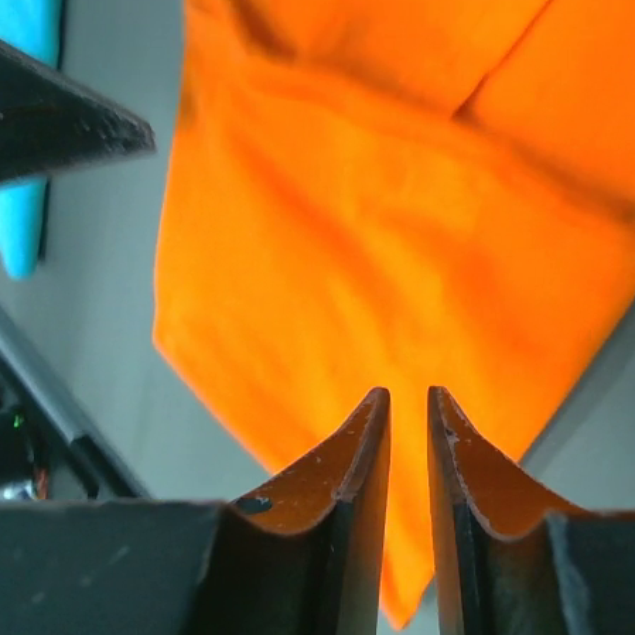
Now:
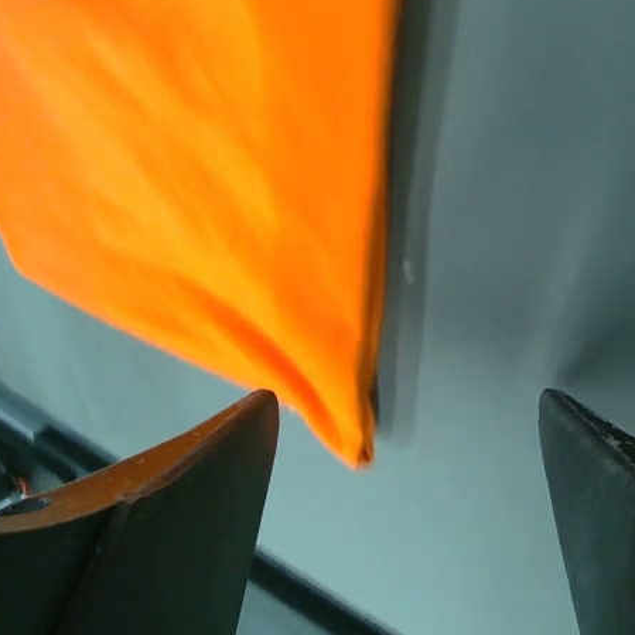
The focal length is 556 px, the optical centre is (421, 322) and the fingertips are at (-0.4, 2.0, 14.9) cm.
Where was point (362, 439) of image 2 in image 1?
[410, 614]
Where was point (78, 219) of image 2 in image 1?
[240, 350]
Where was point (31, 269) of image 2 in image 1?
[168, 349]
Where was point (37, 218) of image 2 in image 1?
[201, 326]
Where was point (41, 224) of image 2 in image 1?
[203, 332]
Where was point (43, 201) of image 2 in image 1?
[215, 321]
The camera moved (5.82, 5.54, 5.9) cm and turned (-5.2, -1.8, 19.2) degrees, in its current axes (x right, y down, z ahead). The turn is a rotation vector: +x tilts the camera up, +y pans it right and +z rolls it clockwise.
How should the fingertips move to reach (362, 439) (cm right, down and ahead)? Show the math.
Match in image 1: (410, 614)
Lens distortion: small
With the camera's turn undone = (410, 614) rotated by (5.2, 1.8, -19.2) degrees = (512, 539)
Shift in x = 512 − 362 = 150 px
Pixels from centre = 512 − 421 = 91 px
Depth = (focal length × move right − pixels from centre × move ahead) / shift = (556 × 5.82 − 91 × 5.9) / 150 = (3235.92 − 536.9) / 150 = 2699.02 / 150 = 18.0 cm
Right of the camera = (x − centre x) × depth / focal length = (362 − 421) × 18.0 / 556 = -1.9 cm
Down from the camera = (y − centre y) × depth / focal length = (439 − 322) × 18.0 / 556 = 3.8 cm
Offset = (right, down, depth) − fingertips = (-1.9, 3.8, 18.0) − (-0.4, 2.0, 14.9) = (-1.5, 1.8, 3.1) cm
Would the fingertips close on that exact spot? no
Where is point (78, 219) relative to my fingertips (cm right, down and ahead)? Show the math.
Match in image 1: (240, 350)
Lens distortion: small
With the camera's turn undone = (240, 350) rotated by (5.2, 1.8, -19.2) degrees = (270, 355)
Shift in x = 270 − 78 = 192 px
Pixels from centre = 270 − 421 = -151 px
Depth = (focal length × move right − pixels from centre × move ahead) / shift = (556 × 5.82 − (-151) × 5.9) / 192 = (3235.92 − (-890.9)) / 192 = 4126.82 / 192 = 21.5 cm
Right of the camera = (x − centre x) × depth / focal length = (78 − 421) × 21.5 / 556 = -13.3 cm
Down from the camera = (y − centre y) × depth / focal length = (219 − 322) × 21.5 / 556 = -4.0 cm
Offset = (right, down, depth) − fingertips = (-13.3, -4.0, 21.5) − (-0.4, 2.0, 14.9) = (-12.9, -6.0, 6.6) cm
Would the fingertips close on that exact spot? no
